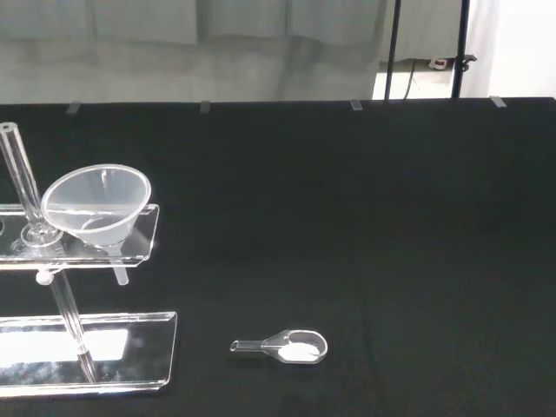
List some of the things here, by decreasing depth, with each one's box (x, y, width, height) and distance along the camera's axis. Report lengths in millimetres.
clear plastic scoop: [230, 330, 98, 34]; 584 mm
clear acrylic stand: [0, 122, 177, 275]; 582 mm
clear plastic funnel: [42, 164, 109, 84]; 493 mm

